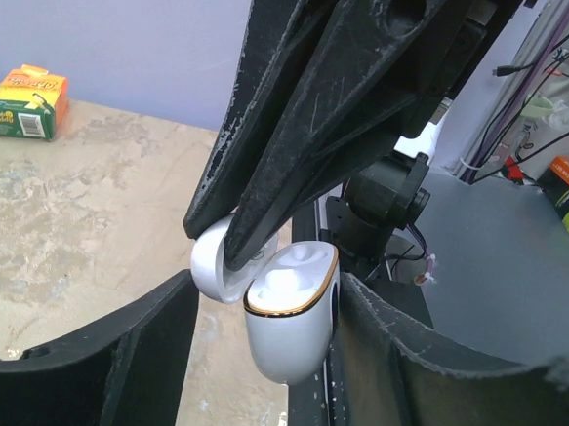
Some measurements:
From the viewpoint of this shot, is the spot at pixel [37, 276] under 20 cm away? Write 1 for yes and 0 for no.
0

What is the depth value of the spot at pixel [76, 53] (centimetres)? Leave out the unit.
62.6

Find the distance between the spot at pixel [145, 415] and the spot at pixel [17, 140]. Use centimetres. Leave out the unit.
55.0

